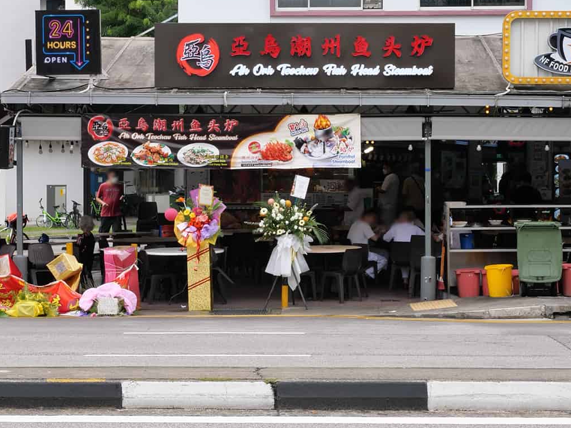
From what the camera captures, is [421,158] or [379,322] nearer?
[379,322]

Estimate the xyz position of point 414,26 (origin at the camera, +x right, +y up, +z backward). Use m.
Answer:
(2.20, 3.20, -14.41)

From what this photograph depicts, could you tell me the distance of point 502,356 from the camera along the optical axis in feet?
30.1

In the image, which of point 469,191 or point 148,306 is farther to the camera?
point 469,191

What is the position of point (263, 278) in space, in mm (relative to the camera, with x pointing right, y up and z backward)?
(-476, -1394, -18287)

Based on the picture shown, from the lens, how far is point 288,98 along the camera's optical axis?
14.0 m

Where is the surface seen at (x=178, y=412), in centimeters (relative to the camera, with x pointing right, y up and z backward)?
(-88, -163, -702)

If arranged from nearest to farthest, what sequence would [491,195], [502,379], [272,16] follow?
1. [502,379]
2. [272,16]
3. [491,195]

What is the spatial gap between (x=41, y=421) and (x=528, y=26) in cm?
1090

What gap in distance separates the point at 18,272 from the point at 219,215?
11.6ft

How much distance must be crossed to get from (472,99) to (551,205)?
2532 mm

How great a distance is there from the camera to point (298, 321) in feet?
42.4

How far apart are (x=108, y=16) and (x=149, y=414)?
34.5 metres

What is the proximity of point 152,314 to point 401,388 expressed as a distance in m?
7.32

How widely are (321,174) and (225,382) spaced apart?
12823mm

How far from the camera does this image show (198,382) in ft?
23.8

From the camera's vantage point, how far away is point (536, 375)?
7.70m

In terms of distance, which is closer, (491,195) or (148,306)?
(148,306)

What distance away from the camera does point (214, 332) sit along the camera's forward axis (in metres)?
11.4

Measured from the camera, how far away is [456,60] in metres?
16.0

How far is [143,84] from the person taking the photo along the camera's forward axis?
14950 millimetres

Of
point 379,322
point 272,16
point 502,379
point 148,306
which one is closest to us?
point 502,379

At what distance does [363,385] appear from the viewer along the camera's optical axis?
7.27 m
